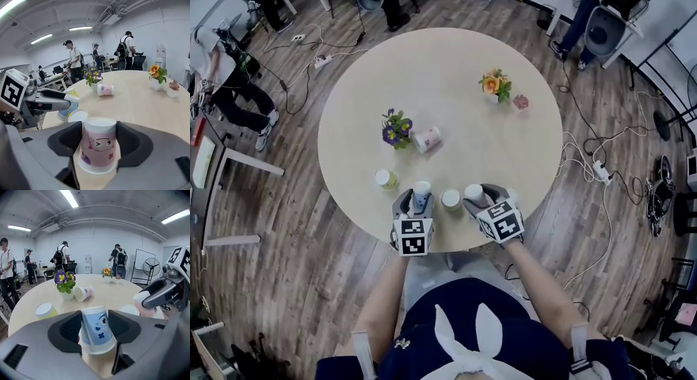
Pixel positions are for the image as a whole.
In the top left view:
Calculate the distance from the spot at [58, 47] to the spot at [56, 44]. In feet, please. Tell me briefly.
Around 1.2ft, point to point.

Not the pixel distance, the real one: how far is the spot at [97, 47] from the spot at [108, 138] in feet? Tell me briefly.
About 13.2ft.

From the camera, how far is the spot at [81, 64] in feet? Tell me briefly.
Somewhere near 6.2ft.

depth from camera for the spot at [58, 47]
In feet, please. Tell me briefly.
Maybe 10.7ft.

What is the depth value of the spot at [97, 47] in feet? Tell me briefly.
Estimated at 9.8ft.

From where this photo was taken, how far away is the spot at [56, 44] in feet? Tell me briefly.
Approximately 10.1ft.

